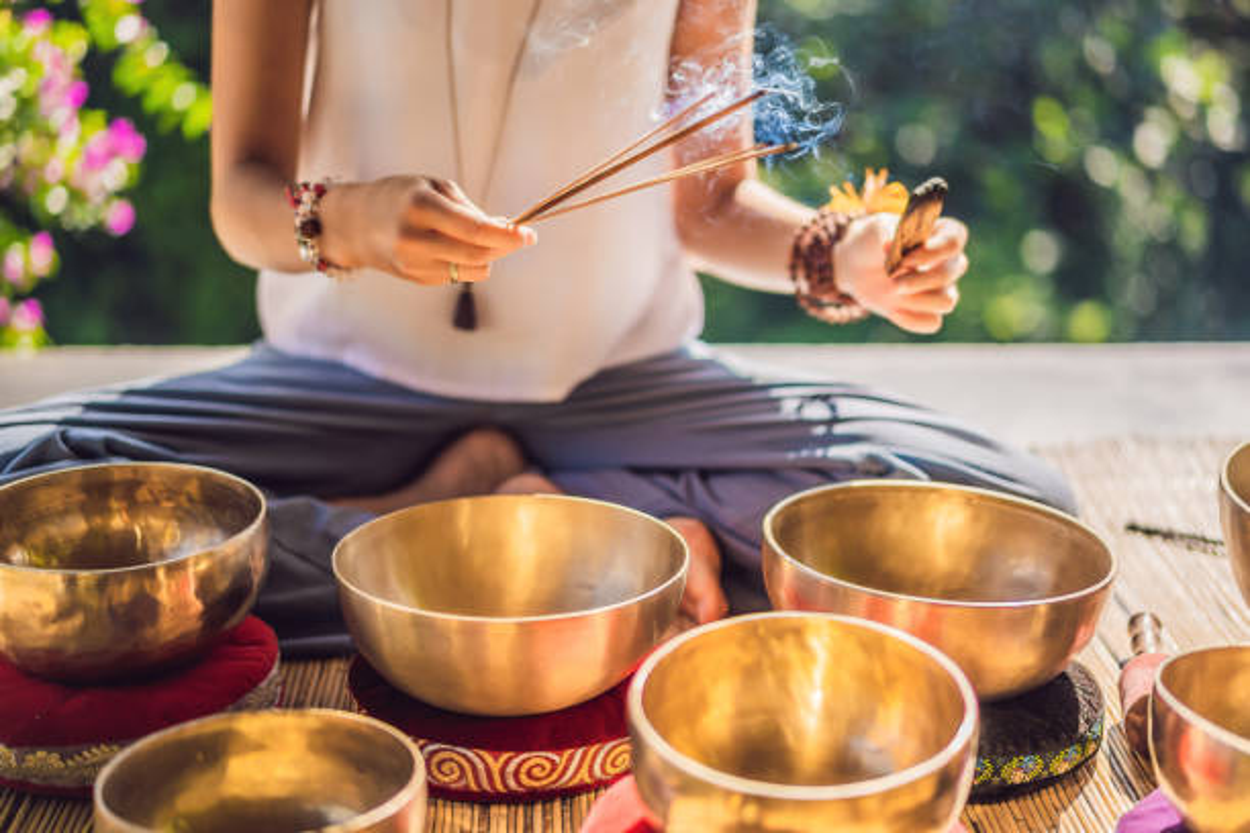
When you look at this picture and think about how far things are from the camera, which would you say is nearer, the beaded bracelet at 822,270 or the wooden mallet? wooden mallet
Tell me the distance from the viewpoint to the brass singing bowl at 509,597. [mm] 1155
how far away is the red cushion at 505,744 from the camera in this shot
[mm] 997
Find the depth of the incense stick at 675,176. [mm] 1155
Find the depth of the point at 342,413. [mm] 1444
